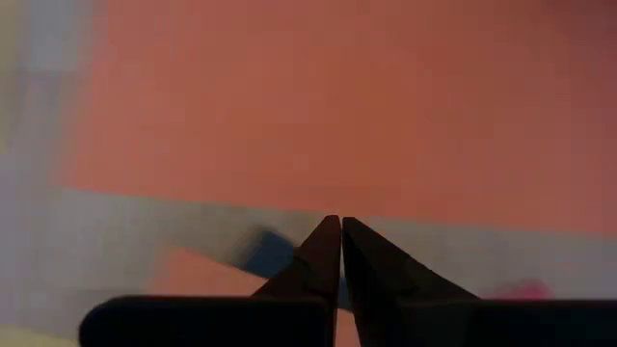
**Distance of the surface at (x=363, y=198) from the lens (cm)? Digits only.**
15.0

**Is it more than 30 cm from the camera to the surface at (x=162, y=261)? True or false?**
false

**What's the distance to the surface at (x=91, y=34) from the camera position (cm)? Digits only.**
16.0

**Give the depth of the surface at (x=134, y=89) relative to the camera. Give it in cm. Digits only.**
15.6

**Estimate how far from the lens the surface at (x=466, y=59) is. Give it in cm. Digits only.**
15.9

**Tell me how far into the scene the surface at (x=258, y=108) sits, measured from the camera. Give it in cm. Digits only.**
15.5

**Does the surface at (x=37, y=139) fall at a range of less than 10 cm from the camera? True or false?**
false

